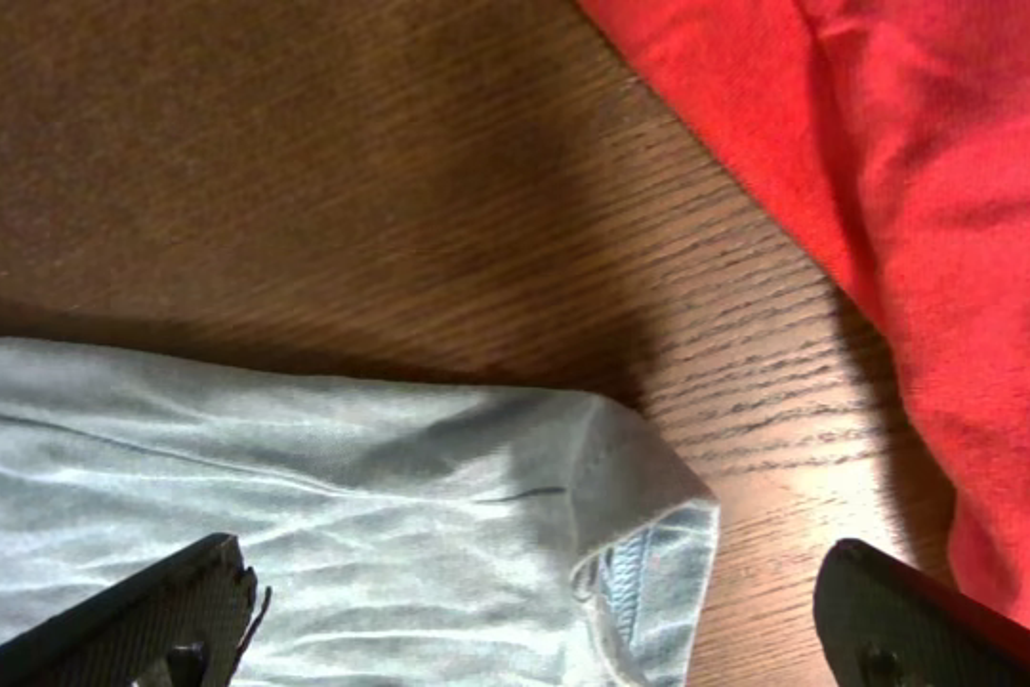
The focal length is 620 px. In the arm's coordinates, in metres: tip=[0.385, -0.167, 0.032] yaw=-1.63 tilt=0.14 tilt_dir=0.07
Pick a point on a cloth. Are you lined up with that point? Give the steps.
Cloth: pixel (472, 523)
Where the gripper would land: (536, 452)
Gap right in the image ≈ -0.015 m
Gap up in the image ≈ -0.019 m
Image right, in the arm's axes = (cos(yaw), sin(yaw)) = (cos(-1.63), sin(-1.63)) = (-0.059, -0.998)
Image up, in the arm's axes = (-sin(yaw), cos(yaw)) = (0.998, -0.059)
Move = gap right · image right + gap up · image up = -0.015 · (-0.059, -0.998) + (-0.019) · (0.998, -0.059) = (-0.018, 0.016) m
Target = tip + move = (0.385, -0.167) + (-0.018, 0.016) = (0.367, -0.151) m
Distance to move = √((-0.018)² + 0.016²) = 0.024 m
Lined up (within 0.02 m)? 0.024 ≥ 0.02, so no
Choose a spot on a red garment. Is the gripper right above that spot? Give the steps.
Red garment: pixel (926, 126)
Where the gripper would land: (536, 452)
Gap right in the image ≈ 0.061 m
Gap up in the image ≈ 0.065 m
Image right, in the arm's axes = (cos(yaw), sin(yaw)) = (cos(-1.63), sin(-1.63)) = (-0.059, -0.998)
Image up, in the arm's axes = (-sin(yaw), cos(yaw)) = (0.998, -0.059)
Move = gap right · image right + gap up · image up = 0.061 · (-0.059, -0.998) + 0.065 · (0.998, -0.059) = (0.061, -0.065) m
Target = tip + move = (0.385, -0.167) + (0.061, -0.065) = (0.446, -0.232) m
Distance to move = √(0.061² + (-0.065)²) = 0.089 m
Lined up (within 0.02 m)? 0.089 ≥ 0.02, so no
